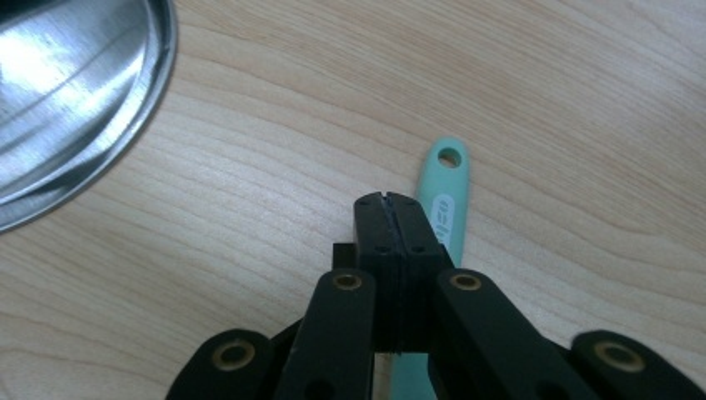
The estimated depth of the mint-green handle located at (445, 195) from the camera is 115 millimeters.
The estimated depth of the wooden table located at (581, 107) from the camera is 138 millimeters.
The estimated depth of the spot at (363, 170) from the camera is 127 millimeters.
